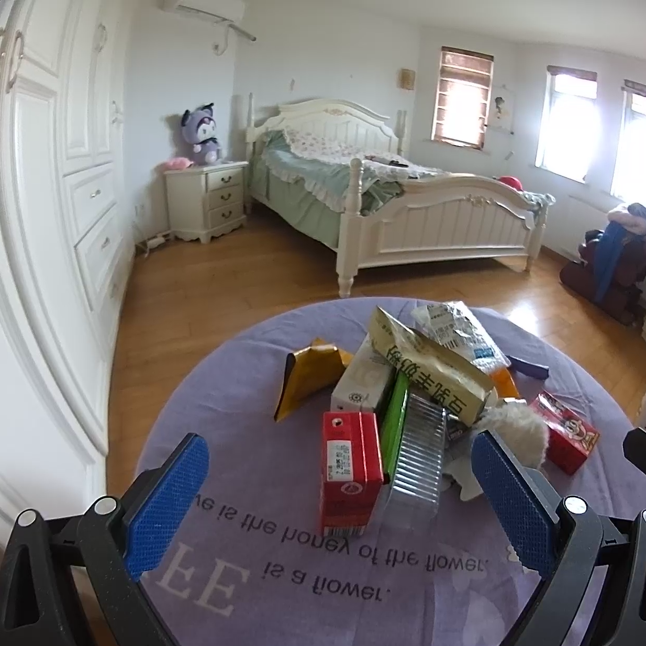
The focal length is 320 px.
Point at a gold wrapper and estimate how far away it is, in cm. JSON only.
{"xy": [308, 375], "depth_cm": 29.5}
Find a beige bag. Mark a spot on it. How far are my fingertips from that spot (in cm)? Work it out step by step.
Where the fingertips would meet: at (334, 434), depth ≈ 13.1 cm
Beige bag: at (431, 375), depth ≈ 26.1 cm
Ahead = object depth − fingertip depth = 26.1 − 13.1 = 13.0 cm
Right of the fingertips ≈ 8.0 cm
Down from the fingertips ≈ -1.4 cm
Distance = √(ahead² + right² + down²) = √(13.0² + 8.0² + (-1.4)²) = 15.3 cm
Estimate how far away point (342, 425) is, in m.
0.194
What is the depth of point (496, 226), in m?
1.895
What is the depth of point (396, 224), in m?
1.543
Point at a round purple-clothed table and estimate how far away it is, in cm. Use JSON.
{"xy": [281, 566], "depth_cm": 18.6}
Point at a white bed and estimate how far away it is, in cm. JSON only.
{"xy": [386, 210], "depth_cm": 146.4}
